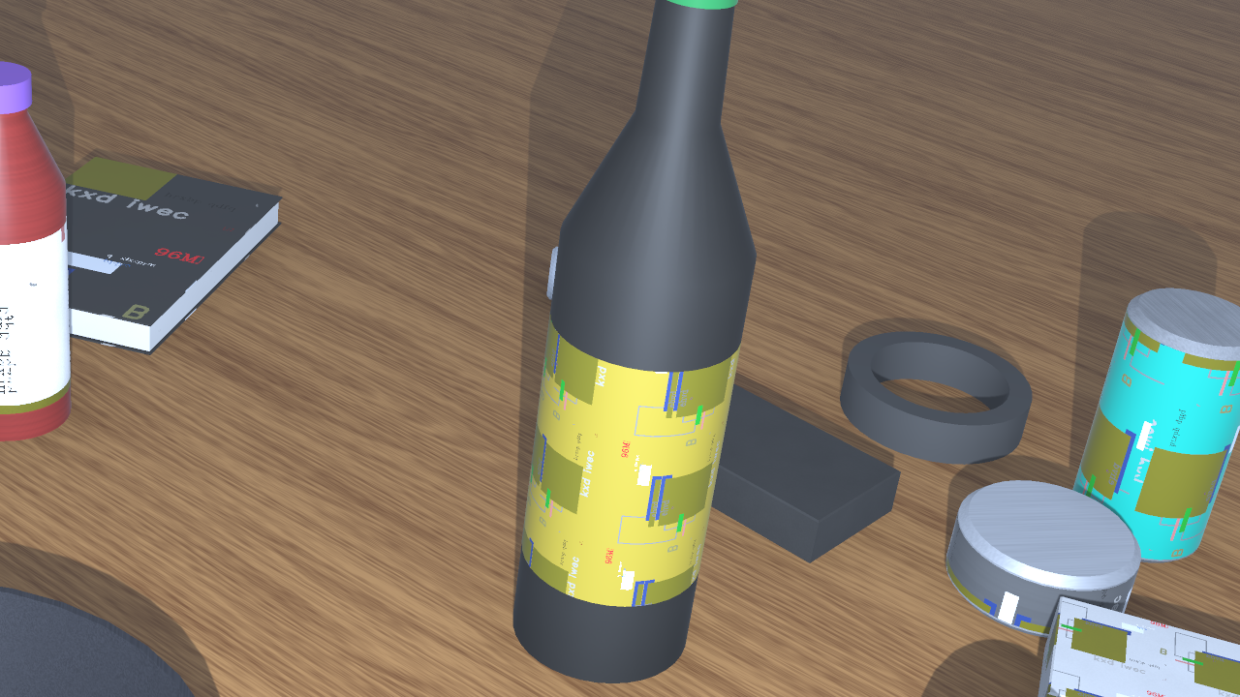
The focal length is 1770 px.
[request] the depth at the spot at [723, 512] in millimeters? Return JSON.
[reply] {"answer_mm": 858}
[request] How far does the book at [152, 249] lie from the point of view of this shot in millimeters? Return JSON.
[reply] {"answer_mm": 985}
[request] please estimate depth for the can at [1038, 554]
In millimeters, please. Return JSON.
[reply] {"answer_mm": 799}
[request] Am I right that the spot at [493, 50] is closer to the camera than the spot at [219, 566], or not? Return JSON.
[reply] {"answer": false}
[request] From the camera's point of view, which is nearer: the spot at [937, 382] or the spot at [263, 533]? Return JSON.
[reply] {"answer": "spot at [263, 533]"}
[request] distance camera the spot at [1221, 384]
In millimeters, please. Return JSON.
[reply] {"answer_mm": 817}
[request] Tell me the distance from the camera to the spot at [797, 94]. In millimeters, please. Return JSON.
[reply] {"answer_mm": 1393}
